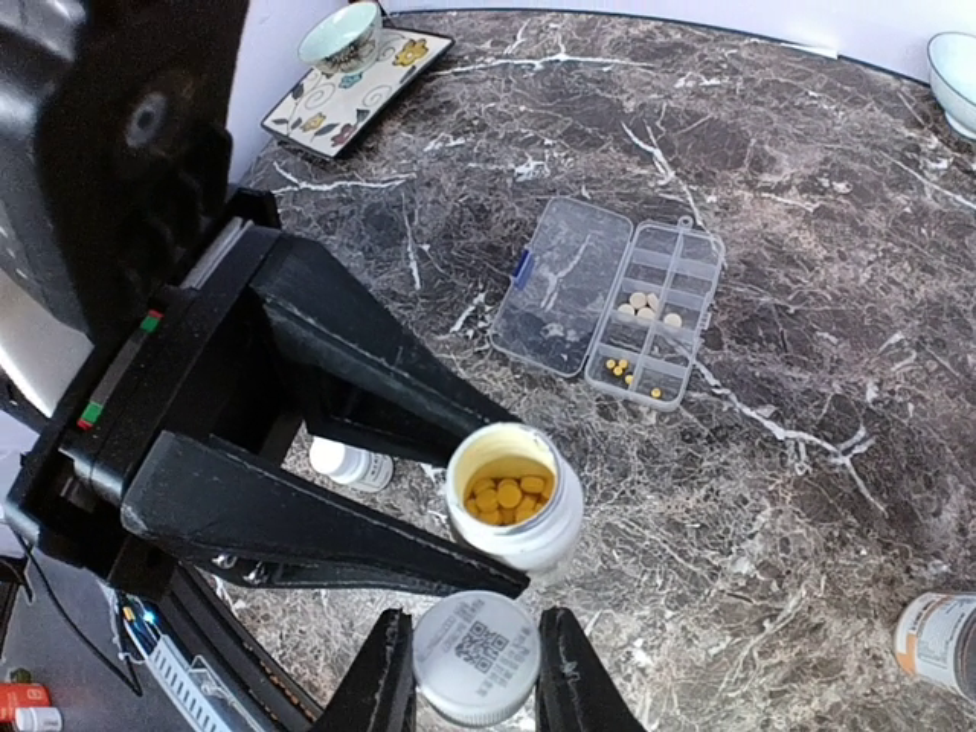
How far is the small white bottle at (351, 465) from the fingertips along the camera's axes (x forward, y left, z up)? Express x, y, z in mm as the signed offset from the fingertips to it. [234, 79, -12]
